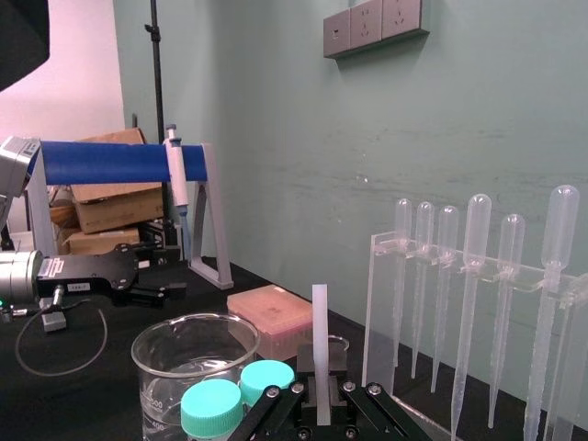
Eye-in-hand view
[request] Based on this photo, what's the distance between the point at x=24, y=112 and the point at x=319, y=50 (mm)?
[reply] 2107
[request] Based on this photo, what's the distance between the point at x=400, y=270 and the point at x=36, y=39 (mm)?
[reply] 1280
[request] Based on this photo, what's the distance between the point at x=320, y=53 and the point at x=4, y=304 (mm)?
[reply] 834
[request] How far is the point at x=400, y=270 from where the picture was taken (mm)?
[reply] 322
